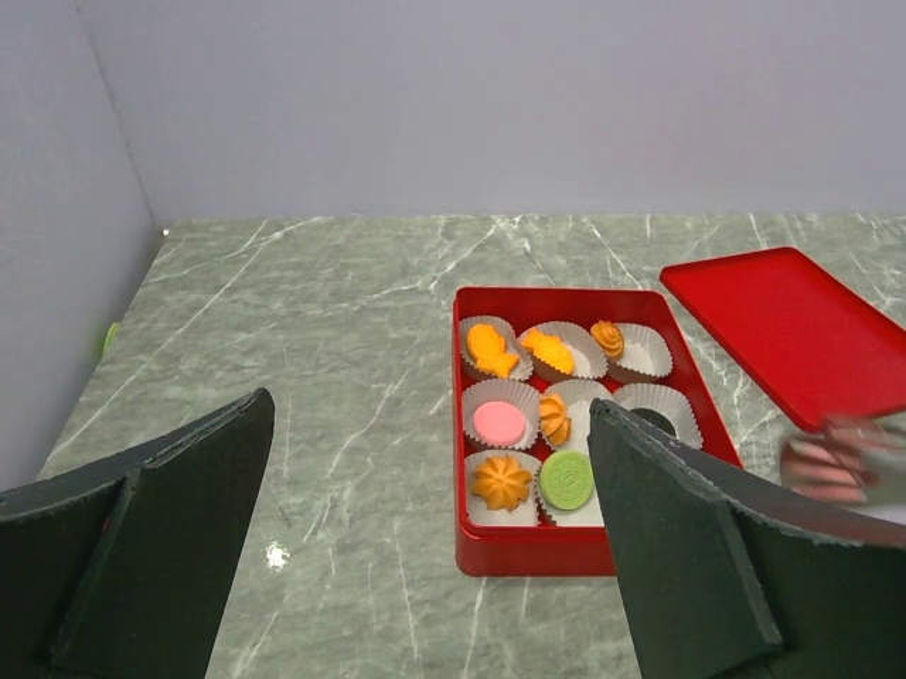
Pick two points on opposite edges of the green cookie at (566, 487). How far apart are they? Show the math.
Actual size ≈ 4.4 cm
Opposite edges: (566, 450), (566, 509)
Size in the image = 509 - 450 = 59 px
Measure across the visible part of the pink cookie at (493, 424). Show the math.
Actual size ≈ 4.2 cm
Opposite edges: (474, 424), (524, 424)
Size in the image = 524 - 474 = 50 px
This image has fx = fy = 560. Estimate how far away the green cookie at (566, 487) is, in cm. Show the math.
Depth = focal length * actual size / size in the image = 560 * 4.4 / 59 = 41.8 cm
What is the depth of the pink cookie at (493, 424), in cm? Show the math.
Depth = focal length * actual size / size in the image = 560 * 4.2 / 50 = 47.0 cm
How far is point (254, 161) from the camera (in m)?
0.67
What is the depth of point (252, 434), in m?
0.14
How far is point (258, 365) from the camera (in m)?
0.52
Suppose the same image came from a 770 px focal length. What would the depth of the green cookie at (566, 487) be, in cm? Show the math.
Depth = focal length * actual size / size in the image = 770 * 4.4 / 59 = 57.4 cm
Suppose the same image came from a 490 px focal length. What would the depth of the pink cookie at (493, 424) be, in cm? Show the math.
Depth = focal length * actual size / size in the image = 490 * 4.2 / 50 = 41.2 cm
